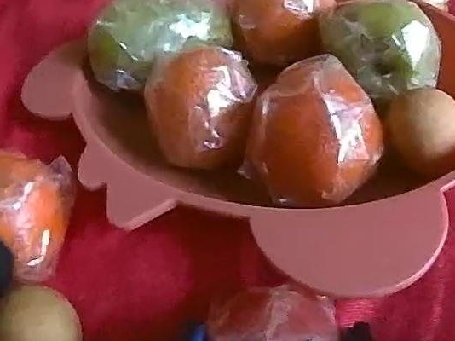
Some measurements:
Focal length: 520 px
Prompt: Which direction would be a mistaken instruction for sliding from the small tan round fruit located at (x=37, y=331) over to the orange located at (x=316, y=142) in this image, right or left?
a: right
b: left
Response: b: left

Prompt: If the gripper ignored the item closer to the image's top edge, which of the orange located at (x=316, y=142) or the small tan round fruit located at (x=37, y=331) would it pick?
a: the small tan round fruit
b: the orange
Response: a: the small tan round fruit

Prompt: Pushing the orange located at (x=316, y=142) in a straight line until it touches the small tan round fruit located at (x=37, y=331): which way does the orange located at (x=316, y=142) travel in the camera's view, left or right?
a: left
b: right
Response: a: left

